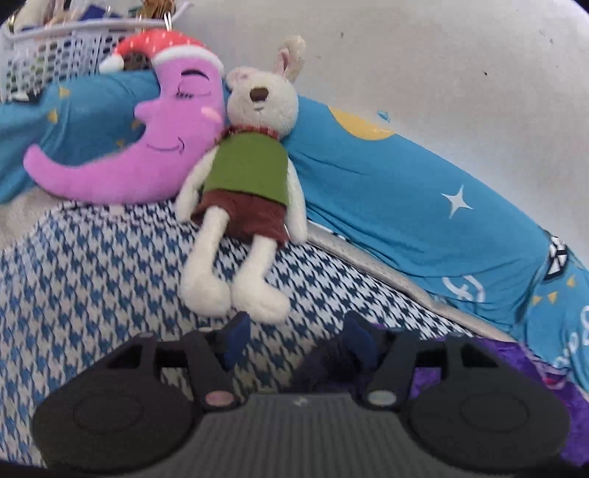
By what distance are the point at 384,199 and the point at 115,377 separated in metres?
0.37

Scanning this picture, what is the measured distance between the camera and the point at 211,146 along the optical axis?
340 mm

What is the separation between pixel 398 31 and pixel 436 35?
0.219 ft

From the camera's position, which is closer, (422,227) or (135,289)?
(135,289)

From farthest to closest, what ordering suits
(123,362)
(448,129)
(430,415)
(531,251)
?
(448,129) > (531,251) > (123,362) > (430,415)

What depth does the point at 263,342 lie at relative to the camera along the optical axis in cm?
25.0

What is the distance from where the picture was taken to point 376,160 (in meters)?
0.36

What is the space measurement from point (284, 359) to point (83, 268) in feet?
0.75

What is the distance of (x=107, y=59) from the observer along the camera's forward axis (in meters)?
0.28

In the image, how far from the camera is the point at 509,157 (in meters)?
0.34

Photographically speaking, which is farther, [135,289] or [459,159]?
[459,159]

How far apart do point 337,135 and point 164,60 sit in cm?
31.1

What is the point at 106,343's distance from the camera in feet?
0.62

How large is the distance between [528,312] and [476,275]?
0.12 metres

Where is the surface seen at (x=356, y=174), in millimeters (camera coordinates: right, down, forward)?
(79, -113, 375)

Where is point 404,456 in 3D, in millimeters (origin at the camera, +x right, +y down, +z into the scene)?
(20, 40, 41)

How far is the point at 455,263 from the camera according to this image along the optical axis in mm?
347

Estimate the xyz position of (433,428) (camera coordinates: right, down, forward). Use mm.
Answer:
(29, 38, 46)

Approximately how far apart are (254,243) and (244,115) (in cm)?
17.4

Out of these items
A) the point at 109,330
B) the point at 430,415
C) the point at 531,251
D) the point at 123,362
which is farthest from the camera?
the point at 531,251

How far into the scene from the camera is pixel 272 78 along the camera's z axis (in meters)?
0.31

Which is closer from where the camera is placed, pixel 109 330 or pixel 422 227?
pixel 109 330

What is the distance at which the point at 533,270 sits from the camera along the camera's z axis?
298mm
